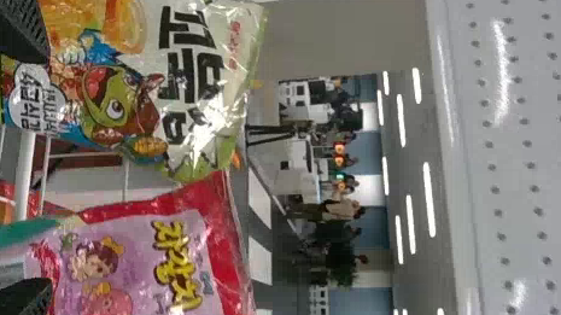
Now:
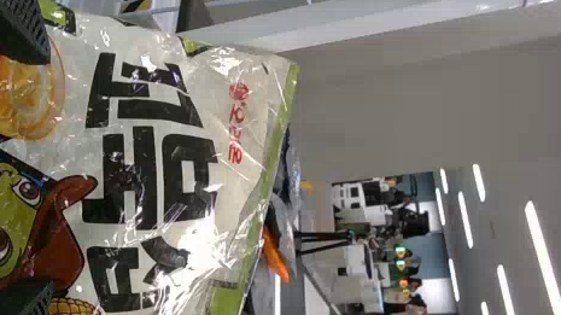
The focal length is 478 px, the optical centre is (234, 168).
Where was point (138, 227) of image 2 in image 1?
[185, 102]
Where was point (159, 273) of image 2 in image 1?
[195, 126]
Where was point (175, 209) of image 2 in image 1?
[203, 93]
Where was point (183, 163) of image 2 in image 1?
[207, 68]
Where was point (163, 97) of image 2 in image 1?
[196, 31]
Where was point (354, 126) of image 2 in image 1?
[303, 28]
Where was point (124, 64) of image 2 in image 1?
[175, 12]
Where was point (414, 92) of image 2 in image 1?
out of view
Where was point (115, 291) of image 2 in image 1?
[174, 134]
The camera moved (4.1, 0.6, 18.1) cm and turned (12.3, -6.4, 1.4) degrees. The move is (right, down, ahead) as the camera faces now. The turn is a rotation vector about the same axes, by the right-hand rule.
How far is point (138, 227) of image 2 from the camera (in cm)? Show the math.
Same point in image 1: (185, 102)
Lens distortion: small
With the camera's turn undone = (185, 102) rotated by (-12.3, 6.4, -1.4) degrees = (239, 206)
Disparity in x = 239 - 138 = 101 px
Pixels from centre = 239 - 234 = 5 px
Depth = (focal length * move right - pixels from centre * move ahead) / disparity = (478 * 4.1 - 5 * 18.1) / 101 = (1959.8 - 90.5) / 101 = 1869.3 / 101 = 18.5 cm
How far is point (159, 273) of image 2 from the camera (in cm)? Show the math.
Same point in image 1: (195, 126)
Lens distortion: small
With the camera's turn undone = (195, 126) rotated by (-12.3, 6.4, -1.4) degrees = (249, 229)
Disparity in x = 249 - 159 = 90 px
Pixels from centre = 249 - 234 = 15 px
Depth = (focal length * move right - pixels from centre * move ahead) / disparity = (478 * 4.1 - 15 * 18.1) / 90 = (1959.8 - 271.5) / 90 = 1688.3 / 90 = 18.8 cm
